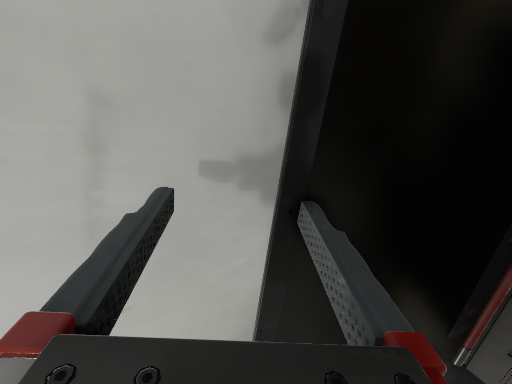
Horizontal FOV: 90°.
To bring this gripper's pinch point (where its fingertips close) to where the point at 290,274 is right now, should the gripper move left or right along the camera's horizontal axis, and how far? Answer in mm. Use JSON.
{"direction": "right", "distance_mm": 37}

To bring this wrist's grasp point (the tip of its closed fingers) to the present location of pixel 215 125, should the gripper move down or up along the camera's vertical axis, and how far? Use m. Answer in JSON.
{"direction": "up", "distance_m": 0.067}

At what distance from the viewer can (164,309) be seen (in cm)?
36.5

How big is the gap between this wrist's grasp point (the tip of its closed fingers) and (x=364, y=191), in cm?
8.7

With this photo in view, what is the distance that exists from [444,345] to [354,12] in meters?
0.34

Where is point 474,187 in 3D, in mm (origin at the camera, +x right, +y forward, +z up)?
(167, 197, 3)

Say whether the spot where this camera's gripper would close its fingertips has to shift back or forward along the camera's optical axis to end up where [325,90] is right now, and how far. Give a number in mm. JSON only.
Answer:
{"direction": "back", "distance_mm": 24}

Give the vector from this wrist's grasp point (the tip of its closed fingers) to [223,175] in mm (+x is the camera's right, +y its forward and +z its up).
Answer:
(-22, 96, 26)

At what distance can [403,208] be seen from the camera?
0.19m

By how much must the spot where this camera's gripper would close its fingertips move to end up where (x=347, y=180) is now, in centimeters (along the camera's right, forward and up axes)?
(7.2, 0.2, 1.7)

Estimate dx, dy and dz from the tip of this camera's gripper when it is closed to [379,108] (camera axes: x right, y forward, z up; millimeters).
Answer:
(86, -13, 59)

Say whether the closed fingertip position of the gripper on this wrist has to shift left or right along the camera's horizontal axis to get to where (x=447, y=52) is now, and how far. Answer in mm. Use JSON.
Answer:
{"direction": "right", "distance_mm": 123}

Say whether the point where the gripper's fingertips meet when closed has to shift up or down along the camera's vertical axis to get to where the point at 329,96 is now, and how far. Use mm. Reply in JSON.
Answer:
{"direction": "up", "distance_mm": 63}

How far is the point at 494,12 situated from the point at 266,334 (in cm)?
26.2

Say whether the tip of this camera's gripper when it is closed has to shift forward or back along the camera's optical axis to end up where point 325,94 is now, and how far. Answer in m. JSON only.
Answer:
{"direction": "back", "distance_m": 0.023}

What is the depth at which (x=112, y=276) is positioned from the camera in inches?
3.36

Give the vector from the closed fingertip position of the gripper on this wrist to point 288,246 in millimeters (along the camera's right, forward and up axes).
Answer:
(34, 14, -29)

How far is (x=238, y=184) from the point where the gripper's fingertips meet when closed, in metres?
0.12

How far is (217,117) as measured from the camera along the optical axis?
21.9 centimetres

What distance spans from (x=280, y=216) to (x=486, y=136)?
0.15m
